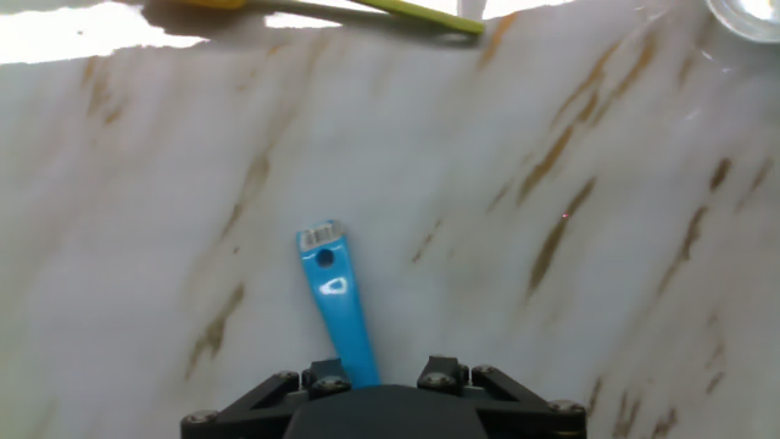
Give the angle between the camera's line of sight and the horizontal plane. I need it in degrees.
84
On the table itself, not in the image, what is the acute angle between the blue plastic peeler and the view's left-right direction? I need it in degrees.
72
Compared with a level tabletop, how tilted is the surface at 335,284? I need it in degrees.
14
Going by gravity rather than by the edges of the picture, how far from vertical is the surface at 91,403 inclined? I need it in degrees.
90
